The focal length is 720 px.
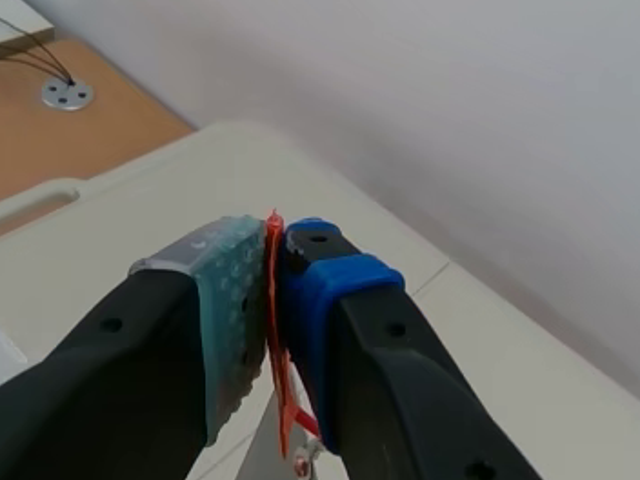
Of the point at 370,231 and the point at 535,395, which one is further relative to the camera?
the point at 370,231

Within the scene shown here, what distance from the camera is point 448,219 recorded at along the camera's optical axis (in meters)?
0.826

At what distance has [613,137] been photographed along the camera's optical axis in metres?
0.650

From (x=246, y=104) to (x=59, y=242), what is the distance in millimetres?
433

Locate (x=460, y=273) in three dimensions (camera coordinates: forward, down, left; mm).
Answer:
(655, 31, -130)

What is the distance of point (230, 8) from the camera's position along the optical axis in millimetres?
887

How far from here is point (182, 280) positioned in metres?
0.101

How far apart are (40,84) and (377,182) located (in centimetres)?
52.6

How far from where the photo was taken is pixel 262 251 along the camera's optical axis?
0.407 feet

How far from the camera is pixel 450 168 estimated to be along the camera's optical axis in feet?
2.585

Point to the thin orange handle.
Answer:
[290,417]

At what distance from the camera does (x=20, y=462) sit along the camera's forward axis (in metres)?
0.066

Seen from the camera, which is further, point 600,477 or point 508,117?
point 508,117

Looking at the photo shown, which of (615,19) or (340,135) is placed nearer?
(615,19)

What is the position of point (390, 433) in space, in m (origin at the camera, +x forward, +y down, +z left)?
(0.077, 0.021, -0.008)

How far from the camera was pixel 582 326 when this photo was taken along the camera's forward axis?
77.5 cm

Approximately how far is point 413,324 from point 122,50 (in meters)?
1.072

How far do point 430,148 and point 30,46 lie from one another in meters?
0.669
